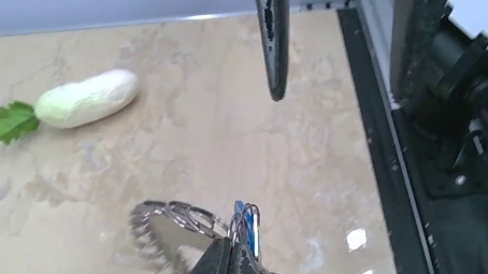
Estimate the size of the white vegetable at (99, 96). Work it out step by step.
Real size ≈ 12.6 cm
Endpoints: (36, 116), (137, 85)
Size in the image = √((137 − 36)² + (116 − 85)²) = 106 px
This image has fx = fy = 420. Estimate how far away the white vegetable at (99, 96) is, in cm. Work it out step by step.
Depth = focal length × real size ÷ size in the image = 420 × 12.6 ÷ 106 = 49.9 cm
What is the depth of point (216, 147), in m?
0.514
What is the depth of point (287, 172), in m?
0.491
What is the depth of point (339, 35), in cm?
60.6
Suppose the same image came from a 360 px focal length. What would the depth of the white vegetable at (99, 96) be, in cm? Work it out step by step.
Depth = focal length × real size ÷ size in the image = 360 × 12.6 ÷ 106 = 42.8 cm
